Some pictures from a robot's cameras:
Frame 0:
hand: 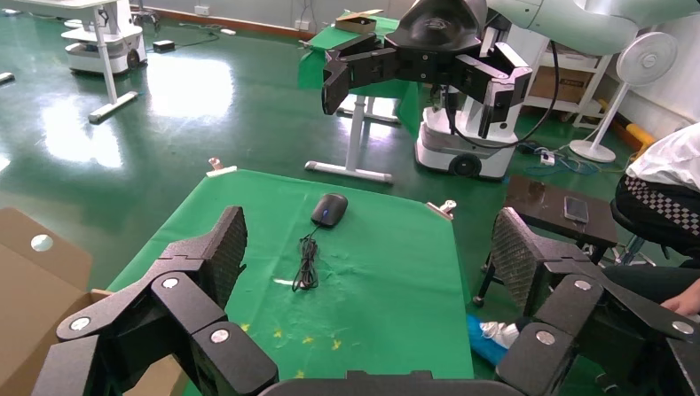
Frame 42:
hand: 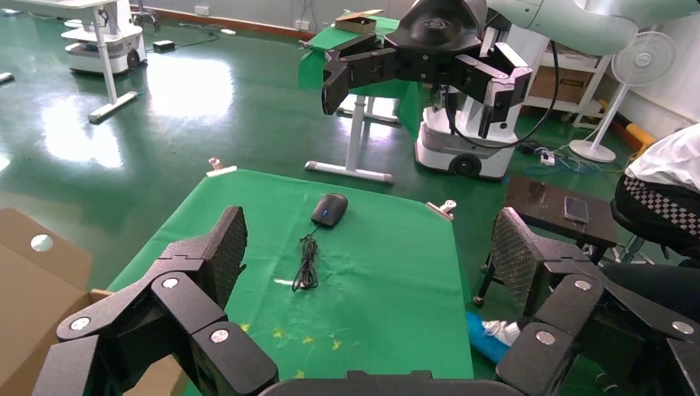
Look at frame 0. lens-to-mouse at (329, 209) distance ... 0.85 m
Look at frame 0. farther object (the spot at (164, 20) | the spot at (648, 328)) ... the spot at (164, 20)
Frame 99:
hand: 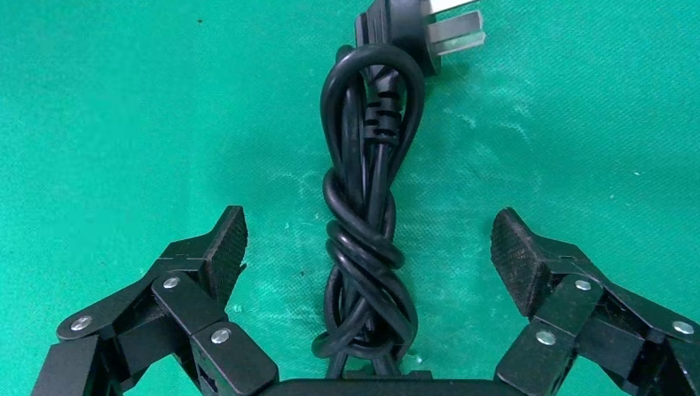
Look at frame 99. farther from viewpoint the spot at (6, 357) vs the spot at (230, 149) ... the spot at (6, 357)
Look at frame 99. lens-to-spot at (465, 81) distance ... 0.16 m
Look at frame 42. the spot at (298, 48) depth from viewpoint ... 4.63 m
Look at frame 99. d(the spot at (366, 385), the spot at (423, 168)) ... 0.11 m
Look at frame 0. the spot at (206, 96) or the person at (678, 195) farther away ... the spot at (206, 96)
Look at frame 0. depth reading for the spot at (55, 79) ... 3.18 m
